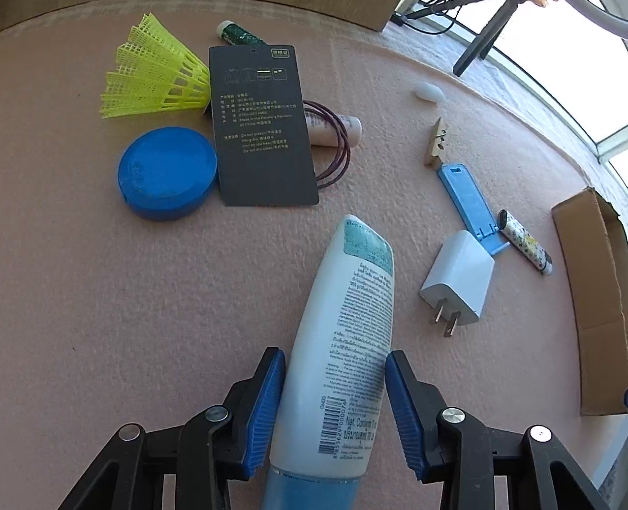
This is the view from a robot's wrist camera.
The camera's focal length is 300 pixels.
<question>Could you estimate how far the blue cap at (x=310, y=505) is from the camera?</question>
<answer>about 80 mm</answer>
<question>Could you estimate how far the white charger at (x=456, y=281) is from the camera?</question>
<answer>about 150 mm</answer>
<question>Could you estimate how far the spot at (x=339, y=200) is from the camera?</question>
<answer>about 168 mm</answer>
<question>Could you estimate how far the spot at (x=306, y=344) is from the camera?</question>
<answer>about 109 mm</answer>
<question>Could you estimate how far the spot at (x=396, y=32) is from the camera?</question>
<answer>about 299 mm</answer>
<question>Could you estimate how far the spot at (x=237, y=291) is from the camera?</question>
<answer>about 132 mm</answer>
